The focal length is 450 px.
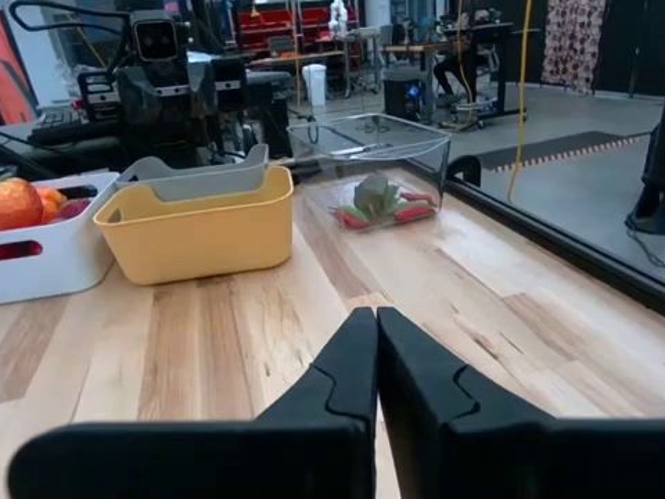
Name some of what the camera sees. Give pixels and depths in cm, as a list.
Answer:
- grey basket (196, 178): 56.0 cm

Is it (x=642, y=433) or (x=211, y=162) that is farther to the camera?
(x=211, y=162)

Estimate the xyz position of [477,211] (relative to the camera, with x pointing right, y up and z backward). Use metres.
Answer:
(0.188, 0.049, -0.581)

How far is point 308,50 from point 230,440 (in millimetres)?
5266

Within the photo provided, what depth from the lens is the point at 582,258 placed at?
0.430 meters

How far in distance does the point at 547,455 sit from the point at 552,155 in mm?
4193

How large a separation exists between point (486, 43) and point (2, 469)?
524.9 centimetres

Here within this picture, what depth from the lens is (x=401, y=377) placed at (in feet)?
0.254

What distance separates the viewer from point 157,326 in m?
0.408

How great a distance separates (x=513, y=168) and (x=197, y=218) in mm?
3496

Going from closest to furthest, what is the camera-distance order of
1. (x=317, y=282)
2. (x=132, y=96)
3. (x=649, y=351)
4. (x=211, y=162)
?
(x=649, y=351), (x=317, y=282), (x=132, y=96), (x=211, y=162)

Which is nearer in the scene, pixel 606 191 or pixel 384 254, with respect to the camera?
pixel 384 254

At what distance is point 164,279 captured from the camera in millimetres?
474

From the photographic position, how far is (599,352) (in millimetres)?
325

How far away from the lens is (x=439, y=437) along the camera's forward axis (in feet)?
0.195

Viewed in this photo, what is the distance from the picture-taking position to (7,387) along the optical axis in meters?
0.349

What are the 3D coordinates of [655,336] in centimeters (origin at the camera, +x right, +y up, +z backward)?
(24.6, -6.6, -33.6)

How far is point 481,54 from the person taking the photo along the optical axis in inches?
189.82
